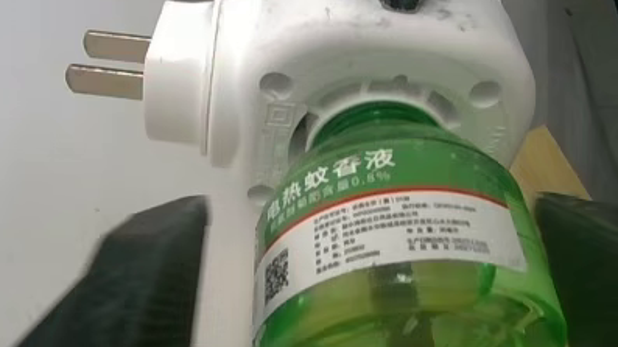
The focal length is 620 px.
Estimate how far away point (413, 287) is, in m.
0.076
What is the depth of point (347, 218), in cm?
8.0
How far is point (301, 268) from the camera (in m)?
0.080
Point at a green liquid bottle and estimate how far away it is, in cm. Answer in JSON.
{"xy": [408, 307], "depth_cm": 7.6}
